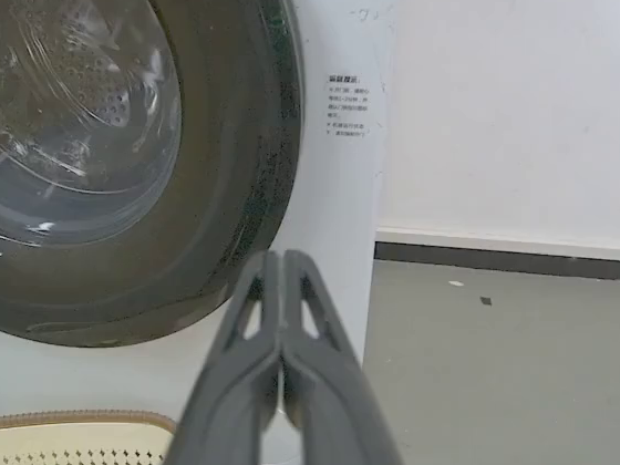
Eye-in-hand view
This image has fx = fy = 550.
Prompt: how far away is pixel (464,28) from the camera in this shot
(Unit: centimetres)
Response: Approx. 85.7 cm

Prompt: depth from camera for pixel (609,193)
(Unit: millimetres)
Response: Approx. 966 mm

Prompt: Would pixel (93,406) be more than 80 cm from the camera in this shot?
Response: No

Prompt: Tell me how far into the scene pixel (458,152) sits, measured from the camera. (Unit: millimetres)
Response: Approx. 958 mm

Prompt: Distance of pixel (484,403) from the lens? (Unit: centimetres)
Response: Approx. 77.8 cm

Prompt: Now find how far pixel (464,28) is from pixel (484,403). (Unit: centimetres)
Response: Approx. 56.4 cm

